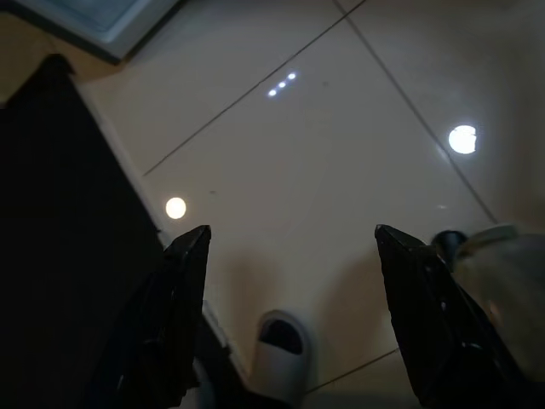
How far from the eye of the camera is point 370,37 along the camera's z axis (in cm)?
59.4

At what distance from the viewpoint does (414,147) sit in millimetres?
575

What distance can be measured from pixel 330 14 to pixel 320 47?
0.06 m

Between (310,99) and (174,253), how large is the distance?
578mm

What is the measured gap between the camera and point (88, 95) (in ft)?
2.50

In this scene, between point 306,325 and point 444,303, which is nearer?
point 444,303

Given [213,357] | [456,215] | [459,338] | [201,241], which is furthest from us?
[213,357]

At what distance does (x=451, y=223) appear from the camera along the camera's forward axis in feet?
1.81

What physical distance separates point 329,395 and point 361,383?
5.9 cm

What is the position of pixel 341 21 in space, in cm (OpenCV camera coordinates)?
(11.6, -31.8, 60.8)

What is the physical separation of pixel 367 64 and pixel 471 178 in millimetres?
254

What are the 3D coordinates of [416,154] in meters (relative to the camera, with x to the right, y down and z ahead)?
(0.233, -0.081, 0.573)

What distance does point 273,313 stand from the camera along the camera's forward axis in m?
0.63

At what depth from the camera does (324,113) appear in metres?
0.62

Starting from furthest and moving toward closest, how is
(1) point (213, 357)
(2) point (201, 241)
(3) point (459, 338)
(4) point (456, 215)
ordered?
1. (1) point (213, 357)
2. (4) point (456, 215)
3. (2) point (201, 241)
4. (3) point (459, 338)

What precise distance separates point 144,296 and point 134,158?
2.343 feet

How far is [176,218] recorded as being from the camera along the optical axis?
0.70 meters

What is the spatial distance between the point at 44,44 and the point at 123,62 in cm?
22.5

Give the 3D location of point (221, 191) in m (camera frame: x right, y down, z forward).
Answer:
(-0.103, -0.024, 0.671)

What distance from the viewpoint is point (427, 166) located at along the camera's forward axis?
0.57m

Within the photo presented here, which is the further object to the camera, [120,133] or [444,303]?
[120,133]

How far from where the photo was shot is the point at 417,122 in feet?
1.88
